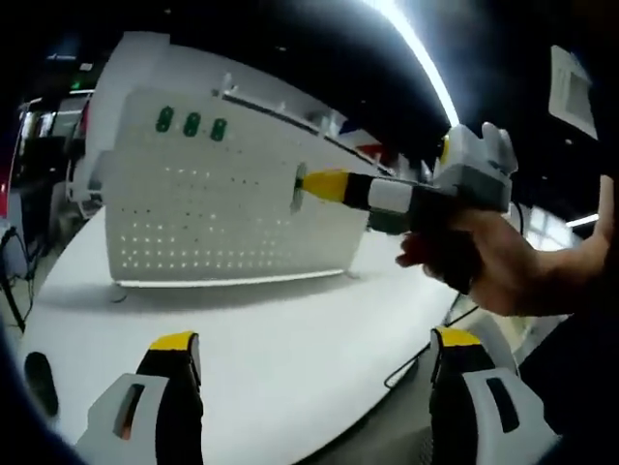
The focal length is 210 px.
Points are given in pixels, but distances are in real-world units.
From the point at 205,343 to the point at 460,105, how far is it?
3.783m

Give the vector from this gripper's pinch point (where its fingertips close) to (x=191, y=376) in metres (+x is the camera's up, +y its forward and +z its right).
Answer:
(-0.007, -0.065, -0.047)

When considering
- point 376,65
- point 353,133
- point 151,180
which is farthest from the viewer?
point 353,133

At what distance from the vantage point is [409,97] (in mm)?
2456

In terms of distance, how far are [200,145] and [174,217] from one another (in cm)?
13.6

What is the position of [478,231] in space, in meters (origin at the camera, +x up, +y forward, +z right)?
(0.004, 0.114, 0.120)

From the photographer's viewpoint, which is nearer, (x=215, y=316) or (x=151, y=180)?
(x=151, y=180)

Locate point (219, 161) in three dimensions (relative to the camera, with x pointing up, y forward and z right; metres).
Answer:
(0.137, 0.330, -0.170)

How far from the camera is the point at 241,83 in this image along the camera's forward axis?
218.5cm

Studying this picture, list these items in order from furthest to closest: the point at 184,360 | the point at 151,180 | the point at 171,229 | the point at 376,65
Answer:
the point at 376,65 > the point at 171,229 > the point at 151,180 > the point at 184,360

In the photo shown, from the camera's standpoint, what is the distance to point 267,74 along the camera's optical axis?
2328 millimetres

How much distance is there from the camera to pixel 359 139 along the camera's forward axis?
12.083ft

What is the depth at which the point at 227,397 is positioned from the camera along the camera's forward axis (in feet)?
0.595

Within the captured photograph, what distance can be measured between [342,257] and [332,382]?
45.5cm

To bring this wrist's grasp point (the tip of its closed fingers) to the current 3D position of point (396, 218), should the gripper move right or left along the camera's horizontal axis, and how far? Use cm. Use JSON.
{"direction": "right", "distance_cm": 6.4}

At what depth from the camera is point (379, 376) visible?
10.97 inches

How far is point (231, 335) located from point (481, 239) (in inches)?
13.86

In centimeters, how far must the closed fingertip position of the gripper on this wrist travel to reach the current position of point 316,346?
25.0

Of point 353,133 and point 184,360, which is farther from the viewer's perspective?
point 353,133

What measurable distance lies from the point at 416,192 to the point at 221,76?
311.9 cm

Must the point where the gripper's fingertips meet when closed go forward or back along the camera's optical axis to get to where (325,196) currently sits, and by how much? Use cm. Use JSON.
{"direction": "forward", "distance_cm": 3.9}

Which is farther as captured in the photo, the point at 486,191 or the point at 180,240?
the point at 180,240

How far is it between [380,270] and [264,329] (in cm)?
62.4

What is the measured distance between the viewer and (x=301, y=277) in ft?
1.915

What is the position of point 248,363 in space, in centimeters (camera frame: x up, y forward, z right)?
(-18.4, 24.9, -9.4)

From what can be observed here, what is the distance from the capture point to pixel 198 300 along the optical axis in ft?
1.125

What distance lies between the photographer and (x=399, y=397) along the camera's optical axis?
0.760 ft
